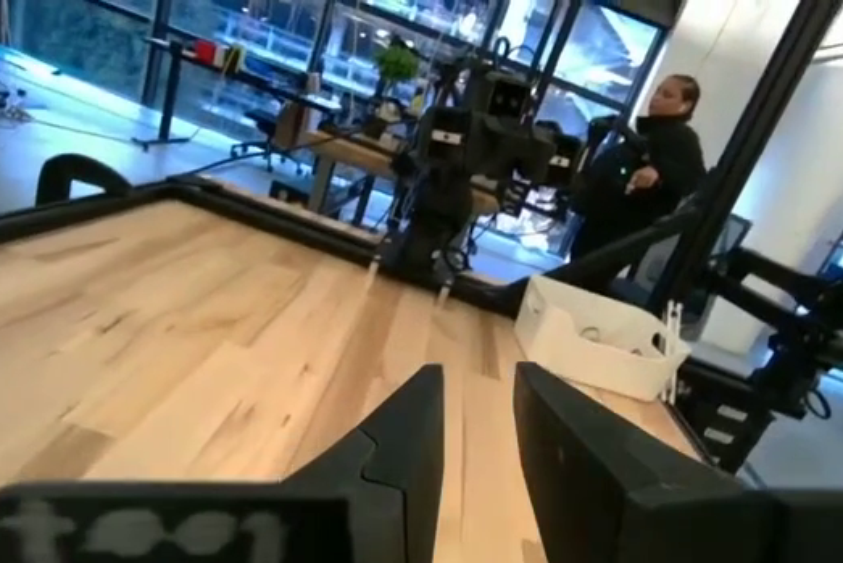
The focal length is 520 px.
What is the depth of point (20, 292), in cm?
41.5
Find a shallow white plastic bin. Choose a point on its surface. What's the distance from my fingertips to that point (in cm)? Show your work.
Where the fingertips would meet: at (485, 386), depth ≈ 11.0 cm
Shallow white plastic bin: at (624, 370), depth ≈ 64.3 cm
Forward = object depth − fingertip depth = 64.3 − 11.0 = 53.3 cm
Right of the fingertips ≈ 22.1 cm
Down from the fingertips ≈ 7.3 cm
Straight-line distance = √(forward² + right² + down²) = √(53.3² + 22.1² + 7.3²) = 58.2 cm
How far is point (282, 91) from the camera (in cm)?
401.4
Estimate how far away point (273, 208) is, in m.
0.817
